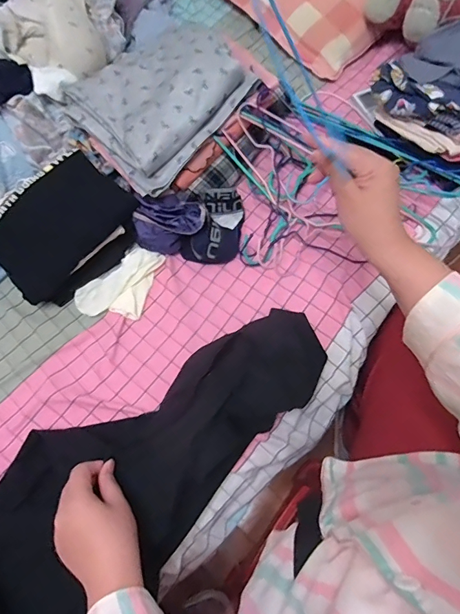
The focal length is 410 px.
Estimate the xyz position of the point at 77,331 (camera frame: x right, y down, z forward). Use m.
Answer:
(-0.255, 0.041, 0.681)

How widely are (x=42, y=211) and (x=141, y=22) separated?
1.682ft

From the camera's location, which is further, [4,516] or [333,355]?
[333,355]

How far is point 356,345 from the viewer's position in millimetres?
661

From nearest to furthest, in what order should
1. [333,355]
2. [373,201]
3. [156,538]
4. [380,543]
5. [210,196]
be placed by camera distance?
[380,543]
[373,201]
[156,538]
[333,355]
[210,196]

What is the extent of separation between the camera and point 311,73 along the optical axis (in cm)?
87.3

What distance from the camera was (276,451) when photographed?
1.978 ft

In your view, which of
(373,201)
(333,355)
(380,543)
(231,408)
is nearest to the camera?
(380,543)

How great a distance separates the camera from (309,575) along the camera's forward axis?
0.343m

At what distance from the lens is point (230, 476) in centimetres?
58.6

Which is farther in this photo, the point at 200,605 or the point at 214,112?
the point at 200,605

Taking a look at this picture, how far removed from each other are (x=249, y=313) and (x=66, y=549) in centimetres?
40.4

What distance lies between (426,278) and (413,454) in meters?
0.227

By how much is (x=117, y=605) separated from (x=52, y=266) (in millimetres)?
509

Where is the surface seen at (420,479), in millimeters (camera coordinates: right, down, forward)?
(204, 186, 438)

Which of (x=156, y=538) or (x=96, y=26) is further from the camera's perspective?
(x=96, y=26)

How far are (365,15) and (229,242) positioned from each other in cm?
56.1

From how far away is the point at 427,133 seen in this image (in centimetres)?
69.3

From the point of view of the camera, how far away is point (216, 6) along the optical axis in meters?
0.982

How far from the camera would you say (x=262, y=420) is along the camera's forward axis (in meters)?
0.579

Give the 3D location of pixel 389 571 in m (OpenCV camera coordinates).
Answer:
(0.101, 0.168, 0.260)

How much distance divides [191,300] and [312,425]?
0.928 feet

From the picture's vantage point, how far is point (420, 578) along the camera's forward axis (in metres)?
0.246
